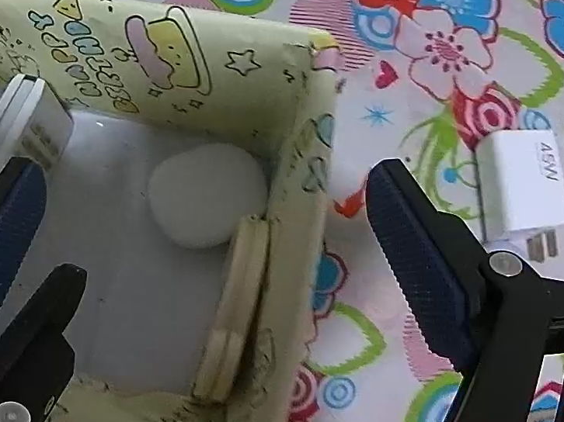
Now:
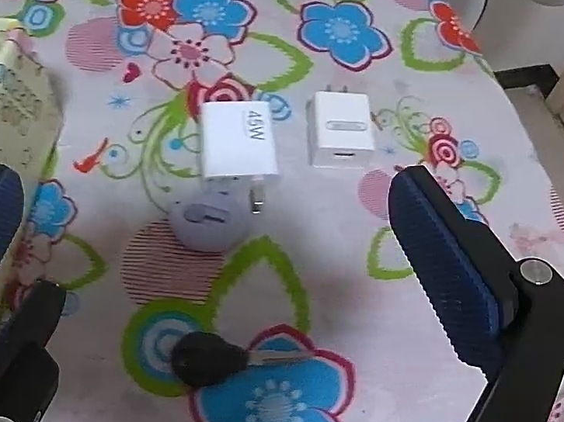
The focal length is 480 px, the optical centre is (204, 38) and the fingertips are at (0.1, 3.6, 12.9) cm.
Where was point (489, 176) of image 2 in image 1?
out of view
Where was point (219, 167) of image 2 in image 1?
[522, 217]
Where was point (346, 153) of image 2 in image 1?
out of view
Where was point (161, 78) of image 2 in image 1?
[420, 84]
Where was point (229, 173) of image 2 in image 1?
[530, 224]
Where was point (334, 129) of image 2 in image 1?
out of view
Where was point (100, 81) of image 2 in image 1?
[348, 84]
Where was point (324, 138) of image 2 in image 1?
out of view
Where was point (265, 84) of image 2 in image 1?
[527, 98]
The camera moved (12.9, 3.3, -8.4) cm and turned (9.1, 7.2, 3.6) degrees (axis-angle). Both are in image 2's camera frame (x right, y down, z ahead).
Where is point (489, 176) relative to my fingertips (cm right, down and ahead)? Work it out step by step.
Same point in image 1: out of view, so can't triangulate
Estimated depth ≈ 28.4 cm
Right of the camera ≈ 20.1 cm
Down from the camera ≈ 9.7 cm
Offset = (right, down, depth) - fingertips = (20.1, 9.7, 28.4) - (0.1, 3.6, 12.9) = (20.0, 6.1, 15.5) cm
Between the fingers? no
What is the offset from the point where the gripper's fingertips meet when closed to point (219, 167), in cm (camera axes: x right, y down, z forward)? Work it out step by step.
Same point in image 1: (522, 217)
Lens distortion: too large to triangulate
Estimated depth ≈ 27.1 cm
Right of the camera ≈ 0.9 cm
Down from the camera ≈ 7.5 cm
Offset = (right, down, depth) - fingertips = (0.9, 7.5, 27.1) - (0.1, 3.6, 12.9) = (0.8, 3.9, 14.2) cm
Between the fingers? no
